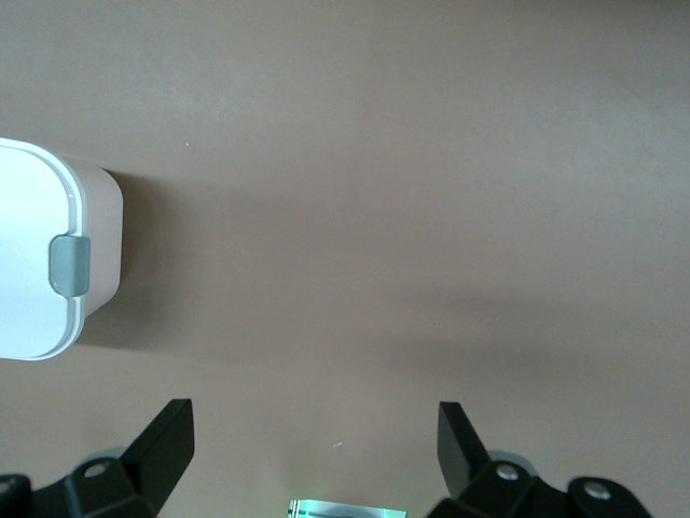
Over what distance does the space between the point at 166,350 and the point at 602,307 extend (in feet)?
2.135

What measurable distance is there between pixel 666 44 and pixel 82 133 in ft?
2.564

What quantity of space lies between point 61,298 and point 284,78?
37.2 cm

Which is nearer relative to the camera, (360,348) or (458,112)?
(458,112)

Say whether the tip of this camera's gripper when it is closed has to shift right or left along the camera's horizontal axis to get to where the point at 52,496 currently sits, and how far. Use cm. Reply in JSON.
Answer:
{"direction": "left", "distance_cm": 6.3}

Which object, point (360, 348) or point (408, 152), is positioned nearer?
point (408, 152)

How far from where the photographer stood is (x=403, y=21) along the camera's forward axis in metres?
0.532

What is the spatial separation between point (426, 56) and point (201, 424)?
24.66 inches

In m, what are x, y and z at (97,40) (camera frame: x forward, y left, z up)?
(0.533, 0.323, 0.284)

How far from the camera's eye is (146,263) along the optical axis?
1.949 feet

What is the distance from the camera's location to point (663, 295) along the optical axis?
610mm

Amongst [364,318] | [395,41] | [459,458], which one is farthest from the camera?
[364,318]

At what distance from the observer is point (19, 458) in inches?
25.77

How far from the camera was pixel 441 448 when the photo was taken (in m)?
0.145

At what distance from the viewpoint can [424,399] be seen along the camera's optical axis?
0.641 metres

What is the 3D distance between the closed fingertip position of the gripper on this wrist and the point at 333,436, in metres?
0.534

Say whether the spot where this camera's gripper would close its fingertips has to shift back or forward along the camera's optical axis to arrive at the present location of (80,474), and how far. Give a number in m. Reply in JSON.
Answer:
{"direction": "back", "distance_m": 0.056}

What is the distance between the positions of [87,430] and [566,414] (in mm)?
750

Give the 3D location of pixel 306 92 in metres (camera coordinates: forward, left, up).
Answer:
(0.549, 0.054, 0.222)

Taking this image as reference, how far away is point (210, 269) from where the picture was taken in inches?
23.48

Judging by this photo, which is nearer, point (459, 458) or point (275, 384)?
point (459, 458)

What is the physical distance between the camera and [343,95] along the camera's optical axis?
55.0 cm

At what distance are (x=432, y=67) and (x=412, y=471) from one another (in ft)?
1.978

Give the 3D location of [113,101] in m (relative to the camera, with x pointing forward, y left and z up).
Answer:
(0.549, 0.311, 0.211)

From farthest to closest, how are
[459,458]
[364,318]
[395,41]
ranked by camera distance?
[364,318] > [395,41] > [459,458]

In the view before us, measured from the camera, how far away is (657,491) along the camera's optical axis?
67.7cm

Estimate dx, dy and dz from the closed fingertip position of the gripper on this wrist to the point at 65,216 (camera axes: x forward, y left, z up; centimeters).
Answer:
(26.2, 28.0, 10.5)
